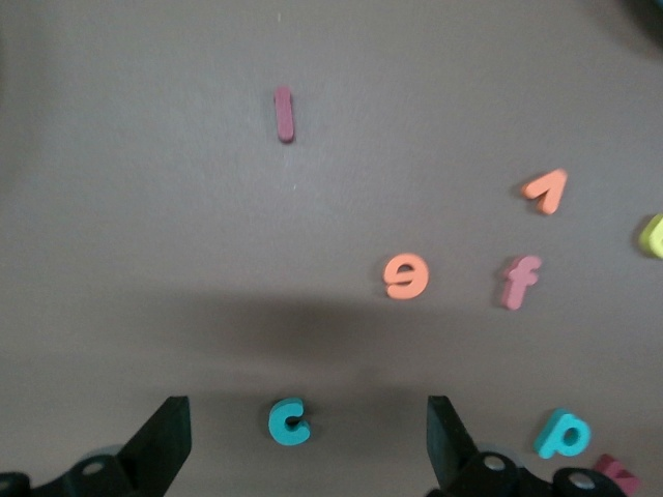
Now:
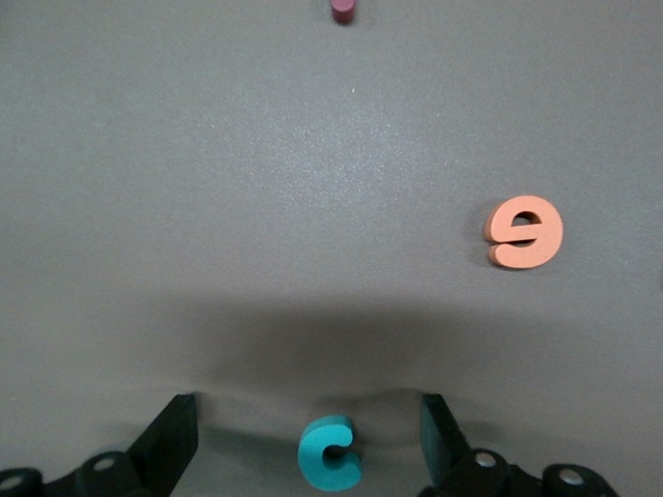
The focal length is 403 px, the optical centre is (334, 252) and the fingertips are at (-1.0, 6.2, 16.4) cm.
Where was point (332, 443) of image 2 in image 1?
[290, 415]
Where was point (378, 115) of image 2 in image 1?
[311, 201]
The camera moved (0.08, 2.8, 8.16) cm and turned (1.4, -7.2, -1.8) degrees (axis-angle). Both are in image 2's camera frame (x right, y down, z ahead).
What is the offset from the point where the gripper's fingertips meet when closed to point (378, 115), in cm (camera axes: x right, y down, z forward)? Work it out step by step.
In image 1: (311, 201)
Lens distortion: small
Corrected for the turn = (311, 201) rotated by (-1.4, 7.2, 1.8) degrees = (363, 211)
Shift in y = 211 − 115 = 96 px
Pixels from centre = 211 − 252 = -41 px
Depth = (focal length × move down − pixels from centre × move ahead) / shift = (403 × 2.8 − (-41) × 8.16) / 96 = (1128.4 − (-334.56)) / 96 = 1462.96 / 96 = 15.2 cm
Right of the camera = (x − centre x) × depth / focal length = (378 − 334) × 15.2 / 403 = 1.7 cm
Down from the camera = (y − centre y) × depth / focal length = (115 − 252) × 15.2 / 403 = -5.2 cm
From the fingertips = (right, down, depth) − fingertips = (1.7, -5.2, 15.2) − (-1.0, 6.2, 16.4) = (2.7, -11.4, -1.2) cm
Would closing now pinch that exact spot? no
